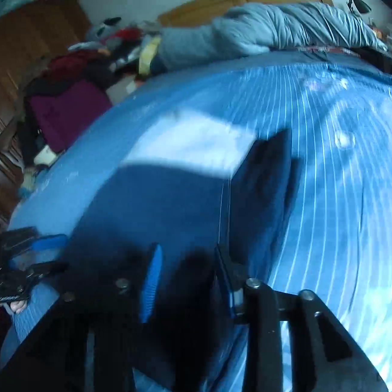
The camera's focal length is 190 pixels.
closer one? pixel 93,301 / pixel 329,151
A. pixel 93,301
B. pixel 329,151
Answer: A. pixel 93,301
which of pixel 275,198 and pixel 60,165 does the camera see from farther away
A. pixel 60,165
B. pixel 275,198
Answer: A. pixel 60,165
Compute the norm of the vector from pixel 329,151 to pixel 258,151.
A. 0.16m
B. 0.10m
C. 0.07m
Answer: B. 0.10m
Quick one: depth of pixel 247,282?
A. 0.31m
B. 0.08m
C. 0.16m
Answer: B. 0.08m
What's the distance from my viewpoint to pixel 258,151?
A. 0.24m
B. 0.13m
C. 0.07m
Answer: A. 0.24m
